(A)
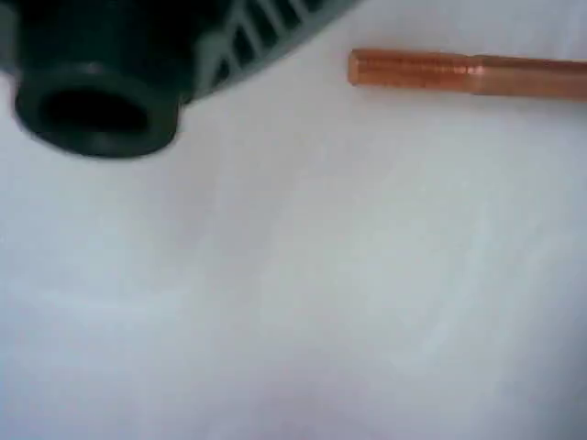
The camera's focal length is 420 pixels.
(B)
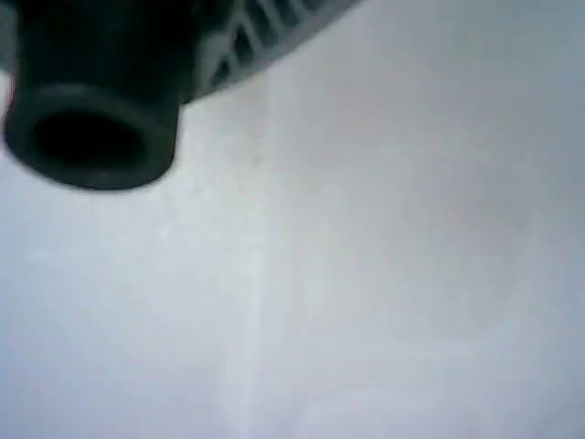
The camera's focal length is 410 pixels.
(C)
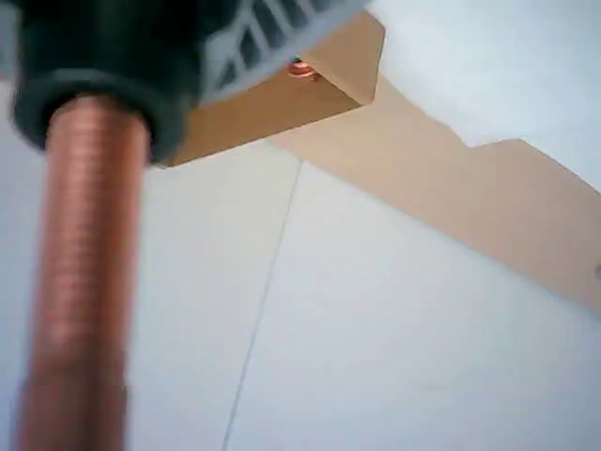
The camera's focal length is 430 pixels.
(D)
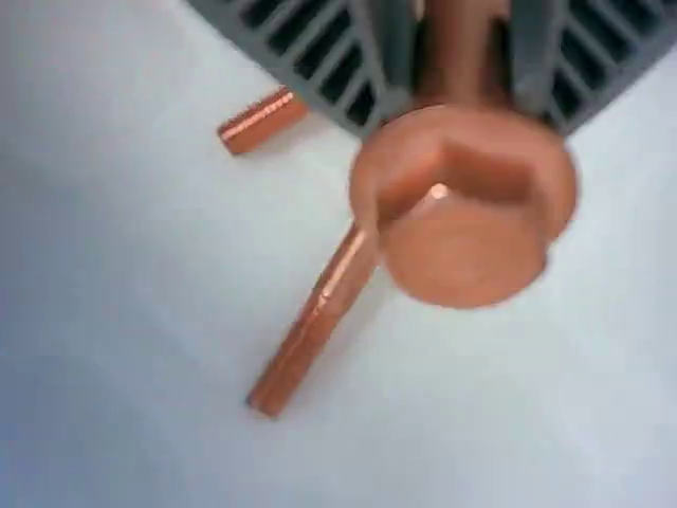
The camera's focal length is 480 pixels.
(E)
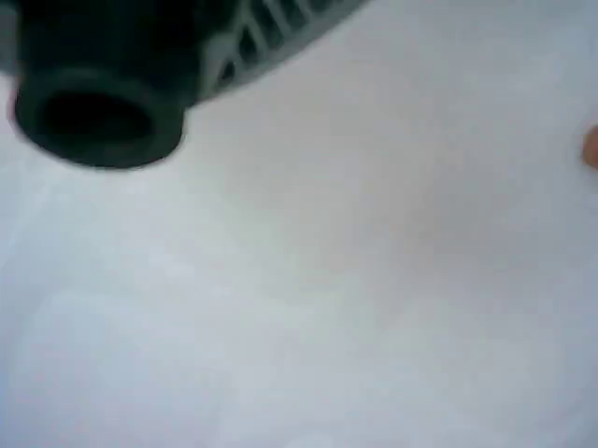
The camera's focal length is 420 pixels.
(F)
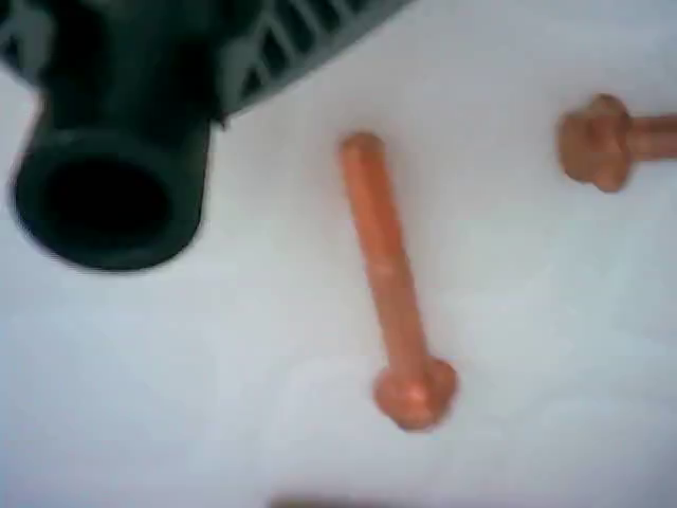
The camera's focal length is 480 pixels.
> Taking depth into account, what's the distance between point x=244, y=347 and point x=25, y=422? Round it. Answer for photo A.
5 in.
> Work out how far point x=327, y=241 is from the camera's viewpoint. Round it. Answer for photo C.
16 in.
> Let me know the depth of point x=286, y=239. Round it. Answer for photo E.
9 in.
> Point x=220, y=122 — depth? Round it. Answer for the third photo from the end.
9 in.
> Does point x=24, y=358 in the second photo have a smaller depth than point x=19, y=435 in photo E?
No.
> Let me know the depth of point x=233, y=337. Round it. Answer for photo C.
16 in.
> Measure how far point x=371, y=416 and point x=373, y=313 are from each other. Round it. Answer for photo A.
2 in.
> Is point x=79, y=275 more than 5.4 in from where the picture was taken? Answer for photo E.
Yes.
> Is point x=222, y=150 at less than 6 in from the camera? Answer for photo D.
No.
